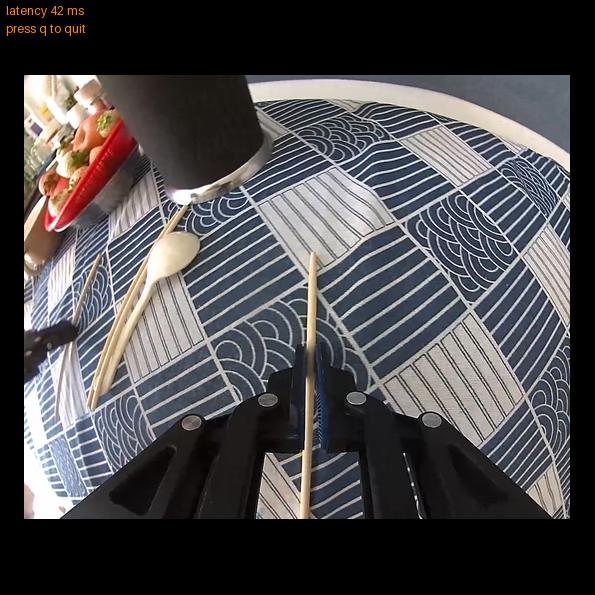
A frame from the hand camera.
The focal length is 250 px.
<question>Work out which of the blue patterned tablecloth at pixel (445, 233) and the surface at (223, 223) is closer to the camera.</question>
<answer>blue patterned tablecloth at pixel (445, 233)</answer>
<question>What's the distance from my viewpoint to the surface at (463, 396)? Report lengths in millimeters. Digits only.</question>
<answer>107</answer>
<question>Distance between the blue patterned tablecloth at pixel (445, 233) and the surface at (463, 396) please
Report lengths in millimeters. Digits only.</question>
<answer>107</answer>
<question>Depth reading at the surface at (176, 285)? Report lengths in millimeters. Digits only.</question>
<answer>162</answer>
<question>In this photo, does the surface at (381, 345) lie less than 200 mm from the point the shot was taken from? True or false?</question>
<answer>true</answer>
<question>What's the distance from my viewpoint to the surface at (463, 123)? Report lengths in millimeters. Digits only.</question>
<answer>182</answer>
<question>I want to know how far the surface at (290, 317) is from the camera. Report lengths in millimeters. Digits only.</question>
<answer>141</answer>
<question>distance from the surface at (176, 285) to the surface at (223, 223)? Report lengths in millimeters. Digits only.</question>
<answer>58</answer>
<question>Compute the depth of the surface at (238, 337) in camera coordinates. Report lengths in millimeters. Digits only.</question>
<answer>142</answer>
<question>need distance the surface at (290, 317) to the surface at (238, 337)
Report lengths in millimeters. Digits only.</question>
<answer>33</answer>
